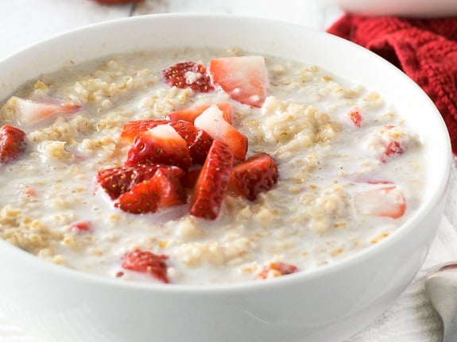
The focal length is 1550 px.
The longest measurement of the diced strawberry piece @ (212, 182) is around 2.3 cm.
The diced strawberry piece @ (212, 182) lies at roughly 45.6 cm from the camera.
